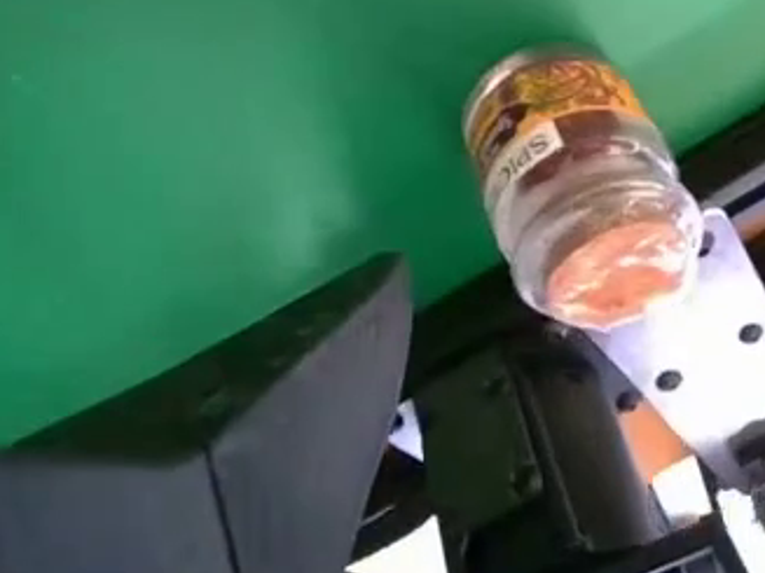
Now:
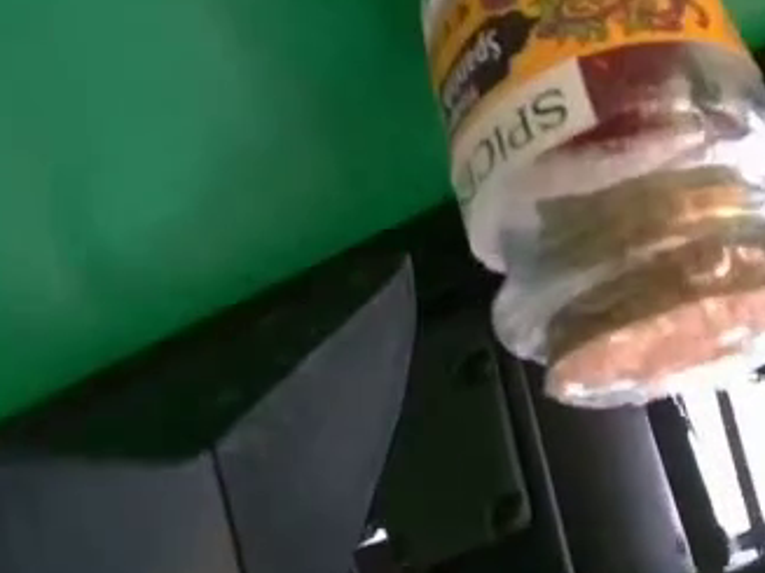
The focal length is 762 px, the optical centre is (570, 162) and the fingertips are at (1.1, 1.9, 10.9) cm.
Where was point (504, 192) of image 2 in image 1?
[515, 191]
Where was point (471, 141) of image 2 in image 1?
[497, 170]
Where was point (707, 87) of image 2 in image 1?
[627, 133]
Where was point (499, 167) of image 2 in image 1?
[512, 178]
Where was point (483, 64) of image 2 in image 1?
[501, 132]
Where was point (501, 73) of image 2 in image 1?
[512, 133]
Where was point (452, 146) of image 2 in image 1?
[486, 179]
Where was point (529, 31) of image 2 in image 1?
[526, 110]
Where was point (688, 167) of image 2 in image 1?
[618, 168]
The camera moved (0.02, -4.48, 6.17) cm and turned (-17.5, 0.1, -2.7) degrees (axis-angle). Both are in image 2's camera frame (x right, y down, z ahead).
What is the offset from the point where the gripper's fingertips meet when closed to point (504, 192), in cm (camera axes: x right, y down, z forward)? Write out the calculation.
Match in image 1: (515, 191)
Lens distortion: small
Without the rotation = (515, 191) rotated by (17.5, -0.1, 2.7) degrees = (516, -49)
Parallax in y = -49 − 192 = -241 px
Pixels from centre = -49 − 162 = -211 px
Depth = (focal length × move down − pixels from centre × move ahead) ÷ parallax = (762 × (-4.48) − (-211) × 6.17) ÷ (-241) = (-3413.76 − (-1301.87)) ÷ (-241) = -2111.89 ÷ (-241) = 8.8 cm
Right of the camera = (x − centre x) × depth ÷ focal length = (504 − 570) × 8.8 ÷ 762 = -0.8 cm
Down from the camera = (y − centre y) × depth ÷ focal length = (192 − 162) × 8.8 ÷ 762 = 0.3 cm
Offset = (right, down, depth) − fingertips = (-0.8, 0.3, 8.8) − (1.1, 1.9, 10.9) = (-1.9, -1.6, -2.1) cm
Between the fingers? no
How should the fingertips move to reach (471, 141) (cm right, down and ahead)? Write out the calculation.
Match in image 1: (497, 170)
Lens distortion: small
Without the rotation = (497, 170) rotated by (17.5, -0.1, 2.7) degrees = (498, -73)
Parallax in y = -73 − 141 = -214 px
Pixels from centre = -73 − 162 = -235 px
Depth = (focal length × move down − pixels from centre × move ahead) ÷ parallax = (762 × (-4.48) − (-235) × 6.17) ÷ (-214) = (-3413.76 − (-1449.95)) ÷ (-214) = -1963.81 ÷ (-214) = 9.2 cm
Right of the camera = (x − centre x) × depth ÷ focal length = (471 − 570) × 9.2 ÷ 762 = -1.2 cm
Down from the camera = (y − centre y) × depth ÷ focal length = (141 − 162) × 9.2 ÷ 762 = -0.3 cm
Offset = (right, down, depth) − fingertips = (-1.2, -0.3, 9.2) − (1.1, 1.9, 10.9) = (-2.3, -2.2, -1.7) cm
Between the fingers? no
